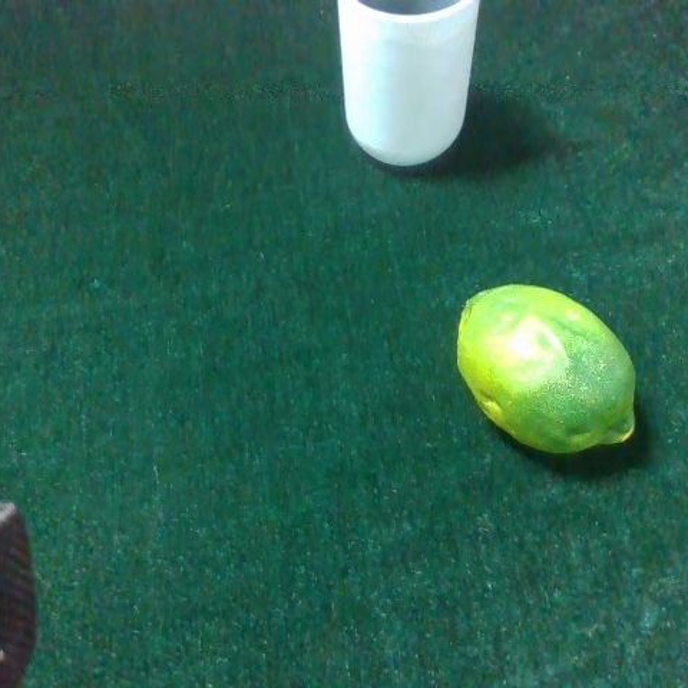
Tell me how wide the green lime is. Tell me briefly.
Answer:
Probably around 2.8 in.
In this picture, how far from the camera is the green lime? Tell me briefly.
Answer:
I'd say 13.9 in.
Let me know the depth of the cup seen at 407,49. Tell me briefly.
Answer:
Estimated at 16.5 in.
